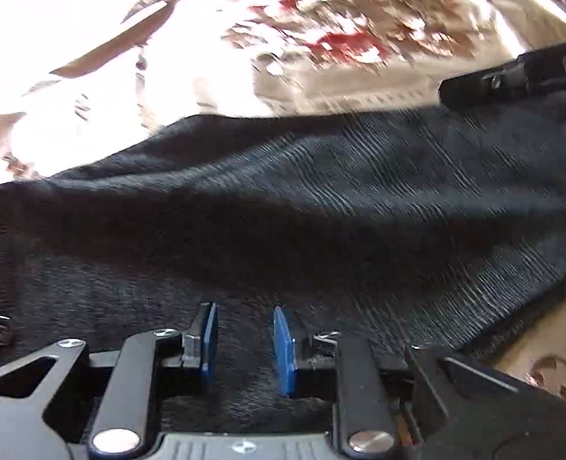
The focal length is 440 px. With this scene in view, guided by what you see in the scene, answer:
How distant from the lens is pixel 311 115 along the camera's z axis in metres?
0.280

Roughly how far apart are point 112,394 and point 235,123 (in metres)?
0.214

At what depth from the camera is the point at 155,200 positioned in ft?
0.708

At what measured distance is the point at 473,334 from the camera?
0.190 metres

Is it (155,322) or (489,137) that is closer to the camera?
(155,322)

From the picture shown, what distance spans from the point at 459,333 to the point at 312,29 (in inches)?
13.07

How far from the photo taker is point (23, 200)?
0.654 feet

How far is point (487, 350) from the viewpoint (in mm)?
187

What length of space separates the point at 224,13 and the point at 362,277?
35.8 centimetres

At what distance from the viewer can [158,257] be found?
0.680ft

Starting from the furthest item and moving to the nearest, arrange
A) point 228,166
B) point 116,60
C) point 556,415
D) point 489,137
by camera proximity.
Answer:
point 116,60 → point 489,137 → point 228,166 → point 556,415

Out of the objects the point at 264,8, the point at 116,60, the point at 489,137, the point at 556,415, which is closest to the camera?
the point at 556,415

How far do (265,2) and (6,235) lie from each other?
399 mm

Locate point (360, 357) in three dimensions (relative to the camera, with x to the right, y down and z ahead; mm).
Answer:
(17, 28, 91)

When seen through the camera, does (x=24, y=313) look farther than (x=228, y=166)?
No

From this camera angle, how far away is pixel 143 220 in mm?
212

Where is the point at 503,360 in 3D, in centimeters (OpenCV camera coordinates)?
(11.0, 6.5, 18.9)

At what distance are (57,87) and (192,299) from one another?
0.807 feet

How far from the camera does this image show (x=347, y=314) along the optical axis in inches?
7.88

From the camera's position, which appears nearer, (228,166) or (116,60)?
(228,166)

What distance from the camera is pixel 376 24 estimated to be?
1.393 ft

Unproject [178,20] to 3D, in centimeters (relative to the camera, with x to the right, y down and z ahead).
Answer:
(-11.2, -23.1, 42.9)

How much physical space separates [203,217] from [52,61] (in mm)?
283
